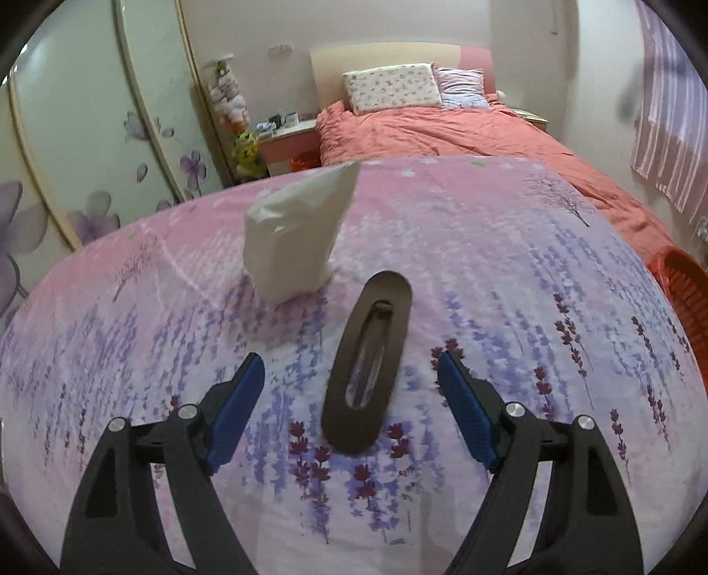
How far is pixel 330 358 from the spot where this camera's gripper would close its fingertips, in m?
0.035

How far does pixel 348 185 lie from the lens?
165mm

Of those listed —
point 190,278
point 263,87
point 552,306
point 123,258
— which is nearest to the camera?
point 552,306

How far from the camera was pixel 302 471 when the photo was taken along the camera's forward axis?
0.380ft

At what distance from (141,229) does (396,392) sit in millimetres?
459

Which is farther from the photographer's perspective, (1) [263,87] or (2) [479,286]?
(1) [263,87]

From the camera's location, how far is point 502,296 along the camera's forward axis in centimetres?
17.4

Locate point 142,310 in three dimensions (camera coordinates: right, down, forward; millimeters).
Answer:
(-213, 22, 214)

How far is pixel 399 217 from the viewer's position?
25.1 centimetres

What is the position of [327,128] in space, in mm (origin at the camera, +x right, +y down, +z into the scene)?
(-151, -926, 1383)

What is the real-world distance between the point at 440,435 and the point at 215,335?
0.544 feet

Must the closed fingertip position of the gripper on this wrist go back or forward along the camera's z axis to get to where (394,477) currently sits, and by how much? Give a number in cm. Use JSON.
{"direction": "back", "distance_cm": 2.1}

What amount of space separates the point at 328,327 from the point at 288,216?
0.252ft

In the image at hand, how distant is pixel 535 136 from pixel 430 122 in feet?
2.121

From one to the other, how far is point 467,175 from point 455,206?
86 mm

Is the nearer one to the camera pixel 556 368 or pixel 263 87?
pixel 556 368

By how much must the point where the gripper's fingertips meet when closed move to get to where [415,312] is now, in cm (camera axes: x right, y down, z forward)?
(4.1, -1.9, 4.5)

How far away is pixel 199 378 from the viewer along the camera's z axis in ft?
0.522

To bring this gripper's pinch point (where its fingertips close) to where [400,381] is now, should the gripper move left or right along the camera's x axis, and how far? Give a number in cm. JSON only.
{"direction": "right", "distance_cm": 2.7}

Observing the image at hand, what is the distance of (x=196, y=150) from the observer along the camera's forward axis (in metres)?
1.464

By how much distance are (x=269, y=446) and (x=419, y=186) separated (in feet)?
0.942

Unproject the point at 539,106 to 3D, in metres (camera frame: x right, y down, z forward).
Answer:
(1.841, -1.804, 1.754)

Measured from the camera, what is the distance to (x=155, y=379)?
160mm

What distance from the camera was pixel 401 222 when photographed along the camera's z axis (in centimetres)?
24.4

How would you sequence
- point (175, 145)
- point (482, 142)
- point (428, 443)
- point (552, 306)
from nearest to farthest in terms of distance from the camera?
point (428, 443) → point (552, 306) → point (482, 142) → point (175, 145)

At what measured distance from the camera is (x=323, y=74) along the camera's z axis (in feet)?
4.926

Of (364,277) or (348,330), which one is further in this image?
(364,277)
